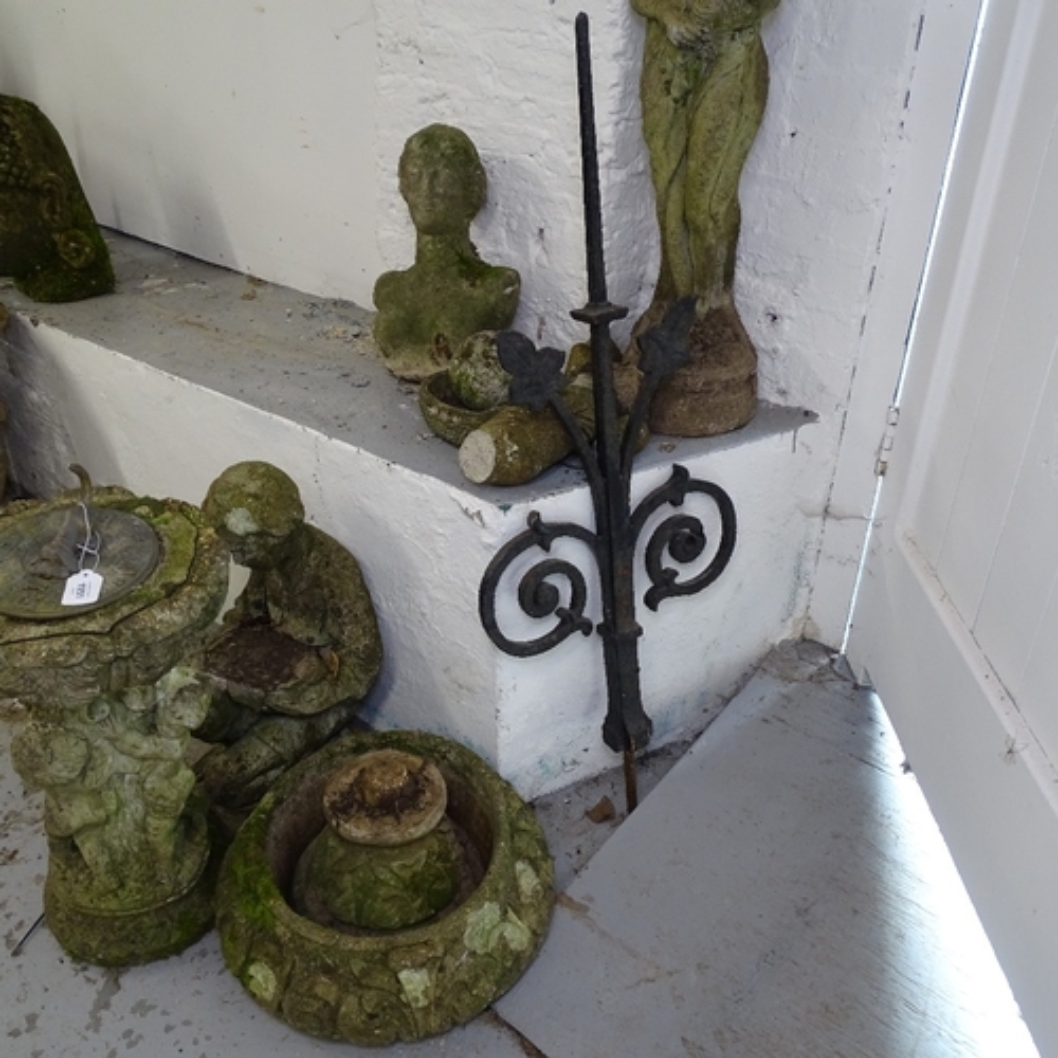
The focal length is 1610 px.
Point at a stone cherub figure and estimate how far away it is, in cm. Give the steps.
Position in the image: (280, 635)
Edges: (250, 805), (288, 479)
Apparent span = √((288 − 250)² + (805 − 479)²) = 328 px
Real span ≈ 45.7 cm
Distance = focal length × real span ÷ apparent span = 1610 × 45.7 ÷ 328 = 224.3 cm
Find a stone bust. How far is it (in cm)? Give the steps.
Position in the image: (441, 261)
Edges: (432, 373), (449, 125)
Apparent span = √((449 − 432)² + (373 − 125)²) = 249 px
Real span ≈ 35.6 cm
Distance = focal length × real span ÷ apparent span = 1610 × 35.6 ÷ 249 = 230.2 cm
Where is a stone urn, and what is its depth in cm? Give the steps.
Position in the image: (381, 906)
Edges: (225, 957), (538, 826)
Apparent span = √((538 − 225)² + (957 − 826)²) = 339 px
Real span ≈ 42.7 cm
Distance = focal length × real span ÷ apparent span = 1610 × 42.7 ÷ 339 = 202.8 cm
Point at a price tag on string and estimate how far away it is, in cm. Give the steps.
Position in the image: (83, 576)
Edges: (81, 604), (87, 508)
Apparent span = √((87 − 81)² + (604 − 508)²) = 96 px
Real span ≈ 10.8 cm
Distance = focal length × real span ÷ apparent span = 1610 × 10.8 ÷ 96 = 181.1 cm
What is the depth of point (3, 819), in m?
2.299
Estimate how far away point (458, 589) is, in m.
2.171
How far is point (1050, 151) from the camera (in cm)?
186.5
